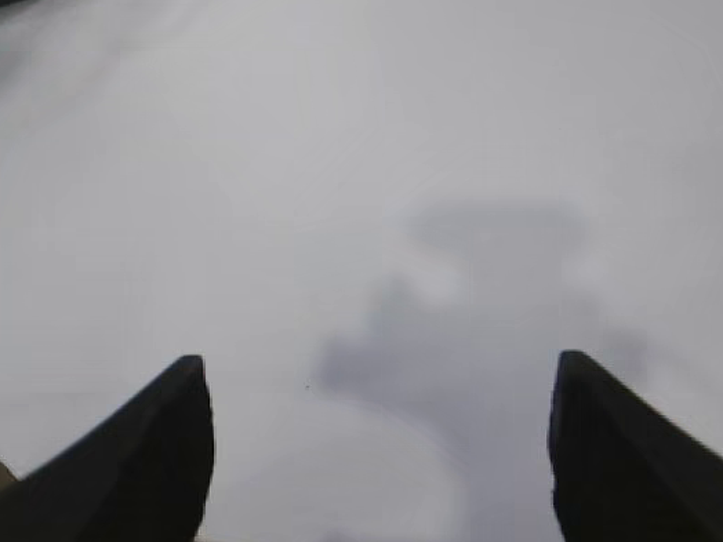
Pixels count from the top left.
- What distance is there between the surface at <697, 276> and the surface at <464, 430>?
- 0.181 m
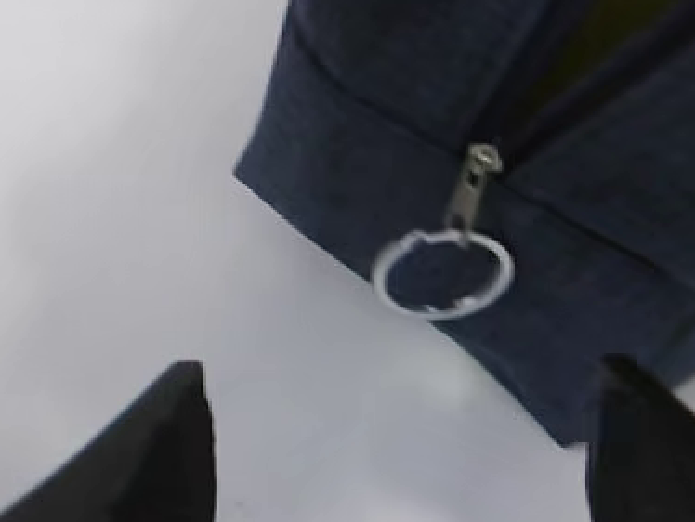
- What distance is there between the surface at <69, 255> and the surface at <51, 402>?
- 0.049 m
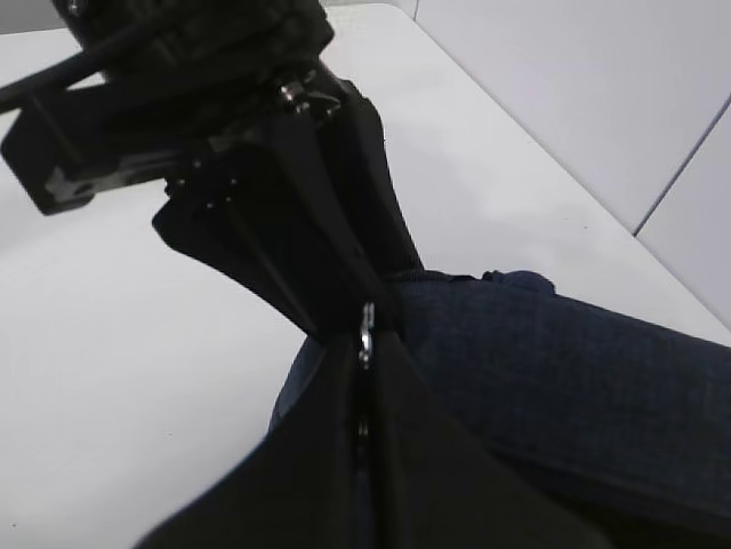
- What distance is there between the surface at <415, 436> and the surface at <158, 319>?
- 0.345 m
